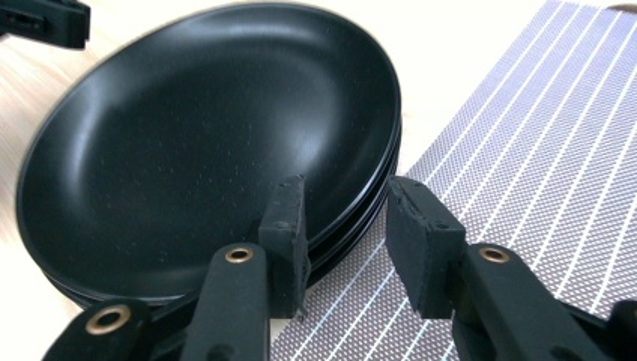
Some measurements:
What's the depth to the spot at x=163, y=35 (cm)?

That's 22.5 centimeters.

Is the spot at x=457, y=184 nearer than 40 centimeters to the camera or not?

yes

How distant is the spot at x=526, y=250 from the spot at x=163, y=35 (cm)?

I get 25.8 centimeters.

